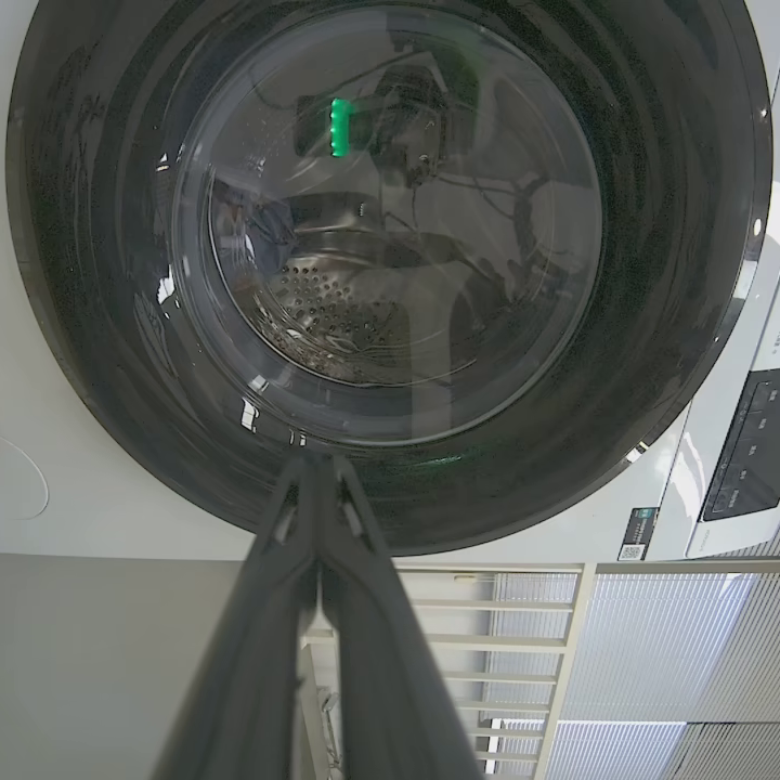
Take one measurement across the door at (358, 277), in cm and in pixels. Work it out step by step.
Actual span ≈ 42.1 cm
Edge pixels: (24, 277), (736, 277)
Span in the image = 736 − 24 = 712 px
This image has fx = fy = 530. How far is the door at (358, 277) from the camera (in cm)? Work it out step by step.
Distance from the camera = focal length × actual span / span in the image = 530 × 42.1 / 712 = 31.3 cm
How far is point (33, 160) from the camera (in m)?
0.300
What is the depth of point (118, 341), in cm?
35.0
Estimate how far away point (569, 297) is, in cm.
34.2
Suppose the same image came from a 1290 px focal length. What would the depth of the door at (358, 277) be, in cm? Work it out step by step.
Distance from the camera = focal length × actual span / span in the image = 1290 × 42.1 / 712 = 76.3 cm
